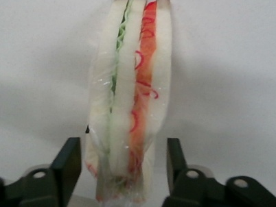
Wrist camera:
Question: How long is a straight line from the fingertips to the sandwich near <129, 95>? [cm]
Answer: It measures 3.5 centimetres.

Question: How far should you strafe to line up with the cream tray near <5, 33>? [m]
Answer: 0.105 metres to the left to line up with the cream tray near <5, 33>.

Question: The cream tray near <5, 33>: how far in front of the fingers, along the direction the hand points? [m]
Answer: 0.074 metres or so.

